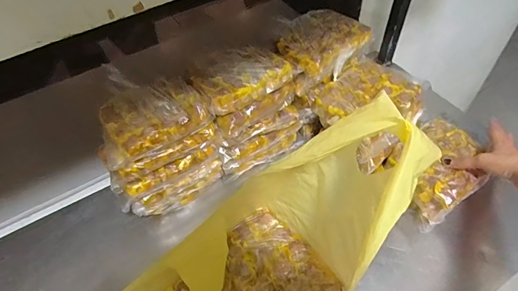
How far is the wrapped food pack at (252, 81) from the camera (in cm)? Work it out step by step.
Edge pixels: (212, 109), (298, 66)
Real size ≈ 15.2 cm
Apparent size = √((298 - 212)² + (109 - 66)²) = 96 px
Focal length ≈ 360 px
Depth = focal length · real size / apparent size = 360 · 15.2 / 96 = 57.0 cm
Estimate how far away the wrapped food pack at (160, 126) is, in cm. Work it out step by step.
Edge pixels: (100, 154), (209, 105)
Real size ≈ 17.3 cm
Apparent size = √((209 - 100)² + (154 - 105)²) = 120 px
Depth = focal length · real size / apparent size = 360 · 17.3 / 120 = 51.9 cm
